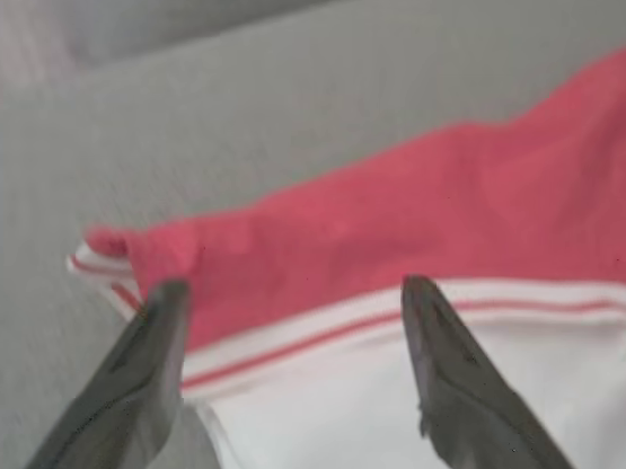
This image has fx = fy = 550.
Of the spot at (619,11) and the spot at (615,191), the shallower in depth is the spot at (615,191).
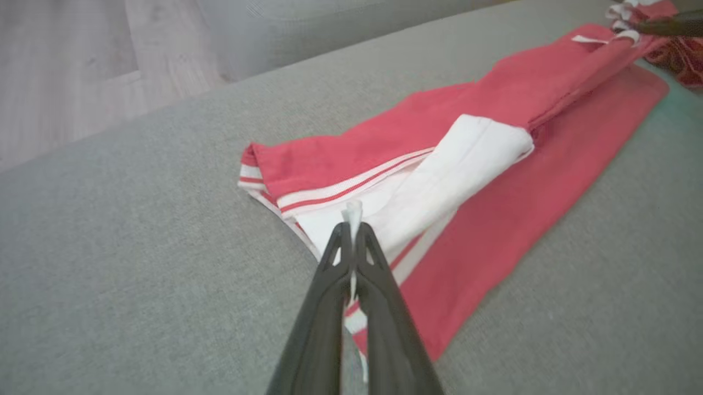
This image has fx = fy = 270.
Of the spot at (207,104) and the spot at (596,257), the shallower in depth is the spot at (596,257).
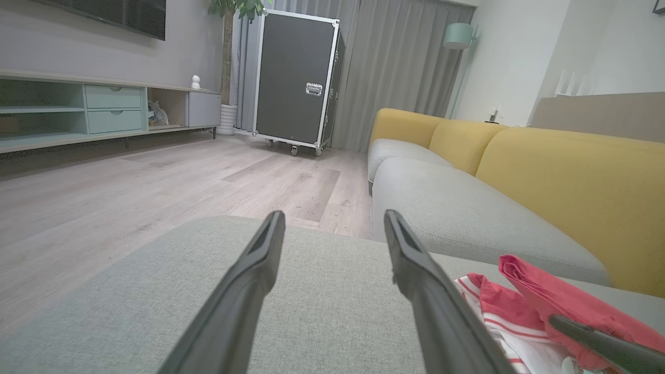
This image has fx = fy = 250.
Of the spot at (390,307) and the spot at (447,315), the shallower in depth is the spot at (447,315).
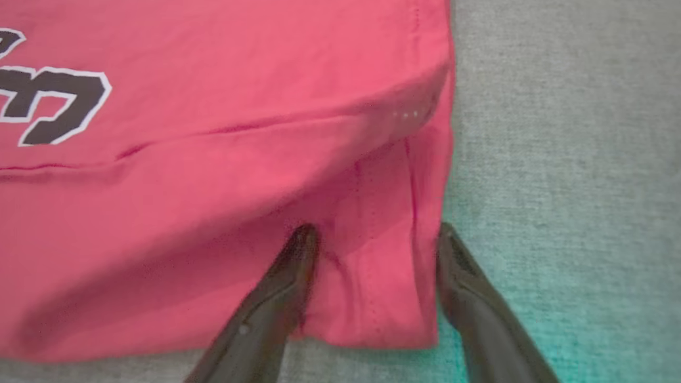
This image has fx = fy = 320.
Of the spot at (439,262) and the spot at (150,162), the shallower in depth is the spot at (439,262).
